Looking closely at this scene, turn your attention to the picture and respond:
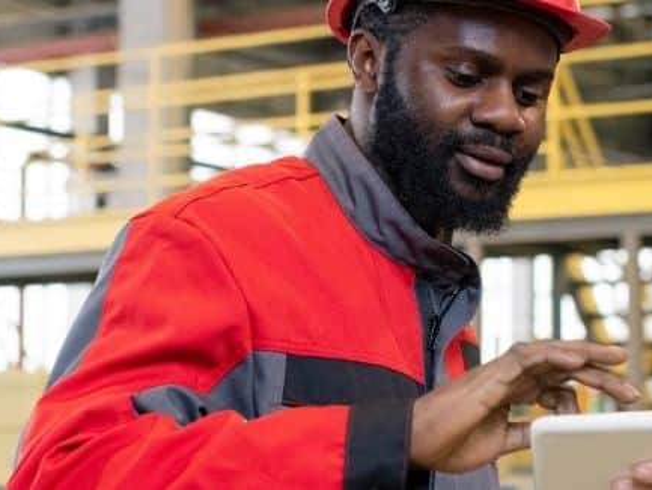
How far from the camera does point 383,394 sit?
2310 millimetres

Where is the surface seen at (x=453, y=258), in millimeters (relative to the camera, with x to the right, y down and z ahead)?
(146, 15, 2468)

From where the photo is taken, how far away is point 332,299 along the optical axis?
90.4 inches

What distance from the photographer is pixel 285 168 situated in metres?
2.47

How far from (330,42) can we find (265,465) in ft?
84.7

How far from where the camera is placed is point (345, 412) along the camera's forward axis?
2.04 meters

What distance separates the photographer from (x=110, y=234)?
1338 cm

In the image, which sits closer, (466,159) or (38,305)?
(466,159)

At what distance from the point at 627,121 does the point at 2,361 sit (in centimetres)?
1122

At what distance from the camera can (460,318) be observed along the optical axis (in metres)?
2.52

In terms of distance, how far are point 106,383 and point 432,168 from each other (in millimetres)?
518

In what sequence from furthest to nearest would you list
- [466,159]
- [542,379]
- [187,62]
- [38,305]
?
[38,305], [187,62], [466,159], [542,379]

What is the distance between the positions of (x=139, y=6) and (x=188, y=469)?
1749 cm

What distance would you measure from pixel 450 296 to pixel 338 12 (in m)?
0.40

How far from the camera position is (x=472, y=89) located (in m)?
2.43

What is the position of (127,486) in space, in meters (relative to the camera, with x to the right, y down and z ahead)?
(-0.19, 0.22, 2.03)

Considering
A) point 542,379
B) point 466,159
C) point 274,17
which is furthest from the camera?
point 274,17

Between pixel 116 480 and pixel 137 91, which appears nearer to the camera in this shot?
pixel 116 480

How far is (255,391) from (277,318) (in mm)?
80

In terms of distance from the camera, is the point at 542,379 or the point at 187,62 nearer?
the point at 542,379

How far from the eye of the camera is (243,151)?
30.4m

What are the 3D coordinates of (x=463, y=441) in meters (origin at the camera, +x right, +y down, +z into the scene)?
(0.13, 0.18, 2.00)

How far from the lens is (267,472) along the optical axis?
6.64ft
